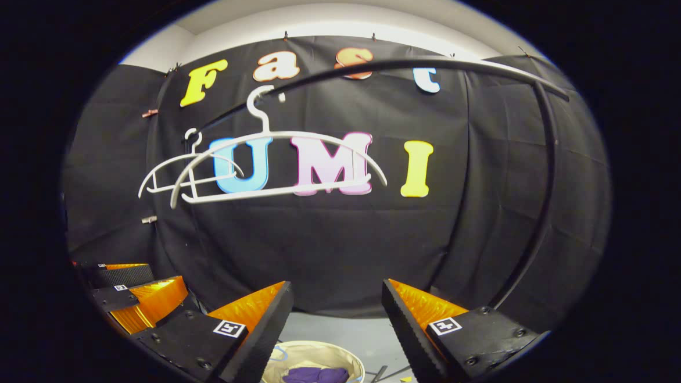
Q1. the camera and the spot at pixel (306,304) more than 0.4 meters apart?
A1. Yes

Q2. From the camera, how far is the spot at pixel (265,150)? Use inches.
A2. Around 28.7 inches

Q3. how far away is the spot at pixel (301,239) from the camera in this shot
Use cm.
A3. Around 82.8 centimeters

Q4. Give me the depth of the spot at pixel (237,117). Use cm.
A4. Around 68.4 centimeters

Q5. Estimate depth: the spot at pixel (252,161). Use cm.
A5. Around 73.2 centimeters

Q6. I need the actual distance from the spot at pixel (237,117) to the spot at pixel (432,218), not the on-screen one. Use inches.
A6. Around 44.3 inches

